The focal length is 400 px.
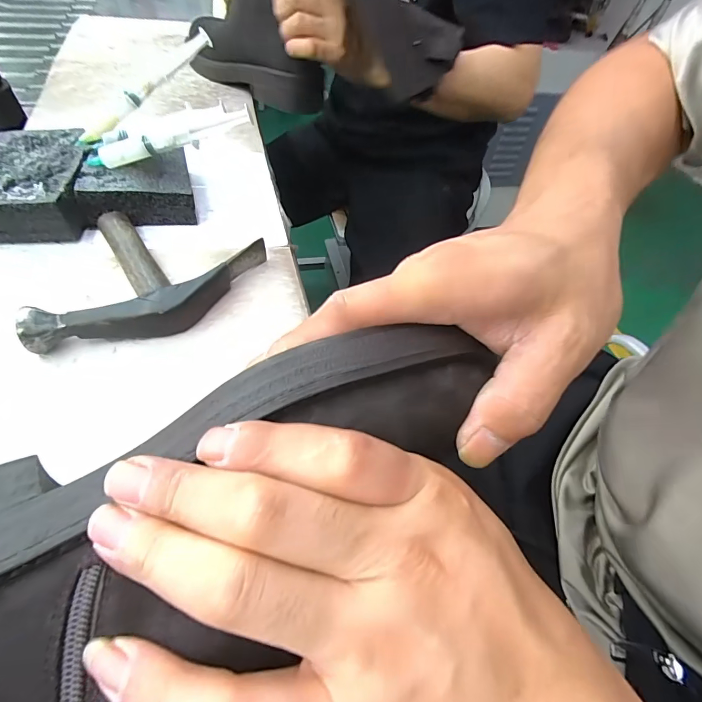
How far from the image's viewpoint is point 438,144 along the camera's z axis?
73.6cm

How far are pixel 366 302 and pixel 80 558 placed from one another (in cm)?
12.7

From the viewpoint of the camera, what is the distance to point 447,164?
0.757m

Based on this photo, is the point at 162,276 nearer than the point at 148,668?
No

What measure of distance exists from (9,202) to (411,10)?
478 mm

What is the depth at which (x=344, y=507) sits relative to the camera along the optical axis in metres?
0.118

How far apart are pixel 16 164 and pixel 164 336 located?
0.726 ft

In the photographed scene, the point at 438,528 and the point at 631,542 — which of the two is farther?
the point at 631,542

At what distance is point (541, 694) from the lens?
4.37 inches

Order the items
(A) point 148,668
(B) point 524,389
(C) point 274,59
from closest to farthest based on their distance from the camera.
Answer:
(A) point 148,668
(B) point 524,389
(C) point 274,59

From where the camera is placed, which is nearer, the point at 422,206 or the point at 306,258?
the point at 422,206

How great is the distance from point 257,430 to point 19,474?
0.283 ft

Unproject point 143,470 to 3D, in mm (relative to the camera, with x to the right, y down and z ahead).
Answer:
(-67, 39, 128)

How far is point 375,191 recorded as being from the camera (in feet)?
2.502

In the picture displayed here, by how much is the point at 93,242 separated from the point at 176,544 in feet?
0.992

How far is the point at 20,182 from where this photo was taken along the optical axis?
1.045 ft

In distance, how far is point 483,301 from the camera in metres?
0.149

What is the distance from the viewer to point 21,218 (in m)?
0.300

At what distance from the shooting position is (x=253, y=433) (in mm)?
125

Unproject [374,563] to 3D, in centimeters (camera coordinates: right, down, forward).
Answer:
(0.7, 6.1, 11.3)

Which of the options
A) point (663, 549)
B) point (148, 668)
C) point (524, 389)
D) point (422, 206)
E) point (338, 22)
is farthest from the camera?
point (422, 206)

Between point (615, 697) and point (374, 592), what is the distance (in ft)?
0.260

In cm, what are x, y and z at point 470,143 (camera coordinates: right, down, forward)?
(22.3, -38.7, 74.0)
